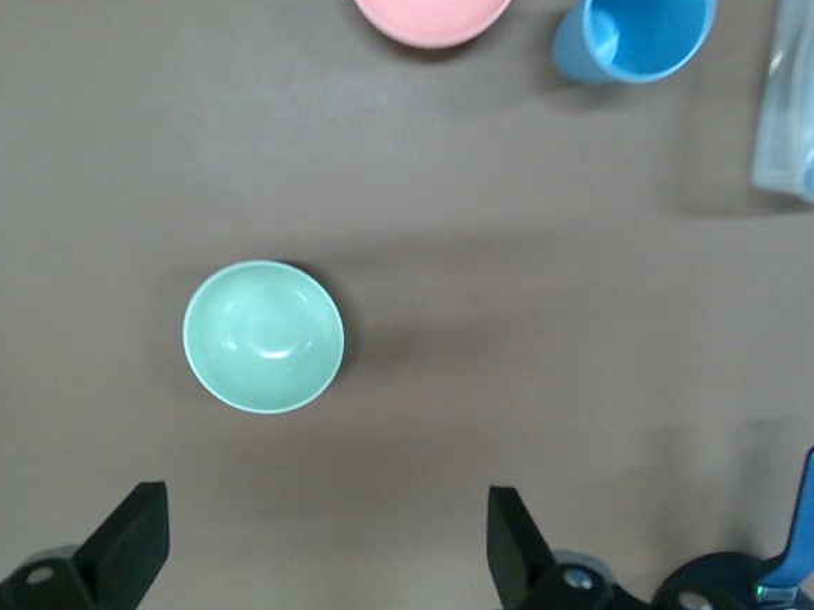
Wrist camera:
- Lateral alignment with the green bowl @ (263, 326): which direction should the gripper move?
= left
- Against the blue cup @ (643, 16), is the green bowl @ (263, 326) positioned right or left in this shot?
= left
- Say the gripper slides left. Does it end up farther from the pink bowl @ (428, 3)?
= yes
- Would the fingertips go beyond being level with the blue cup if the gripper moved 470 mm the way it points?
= yes
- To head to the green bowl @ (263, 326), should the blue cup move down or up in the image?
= down
